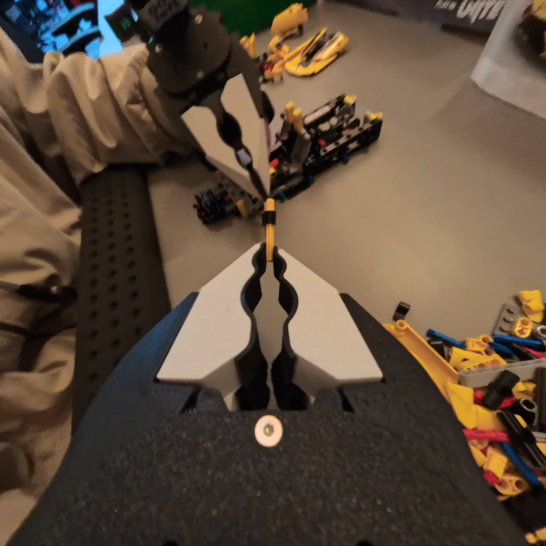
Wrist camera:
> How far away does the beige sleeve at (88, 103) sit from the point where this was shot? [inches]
approx. 12.2 in
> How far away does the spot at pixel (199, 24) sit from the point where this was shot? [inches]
approx. 7.6 in
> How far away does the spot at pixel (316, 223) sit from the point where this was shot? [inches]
approx. 9.8 in
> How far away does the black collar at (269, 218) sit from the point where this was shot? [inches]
approx. 5.7 in
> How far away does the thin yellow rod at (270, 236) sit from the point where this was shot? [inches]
approx. 5.6 in
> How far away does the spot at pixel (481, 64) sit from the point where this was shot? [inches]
approx. 10.4 in
